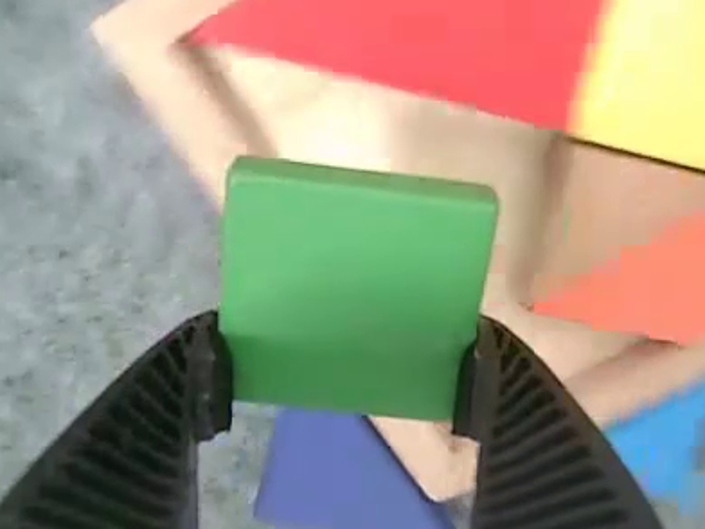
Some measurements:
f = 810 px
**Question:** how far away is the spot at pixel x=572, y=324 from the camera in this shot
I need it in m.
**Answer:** about 0.178 m

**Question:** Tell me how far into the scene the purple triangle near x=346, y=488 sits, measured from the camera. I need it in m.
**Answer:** about 0.187 m

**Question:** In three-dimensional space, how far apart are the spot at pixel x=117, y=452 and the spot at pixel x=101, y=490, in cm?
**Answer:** about 0.6 cm

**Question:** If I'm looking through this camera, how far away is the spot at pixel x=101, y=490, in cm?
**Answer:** about 9.1 cm

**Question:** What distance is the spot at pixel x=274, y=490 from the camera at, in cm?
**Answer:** about 18.6 cm

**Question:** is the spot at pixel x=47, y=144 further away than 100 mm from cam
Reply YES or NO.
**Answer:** YES

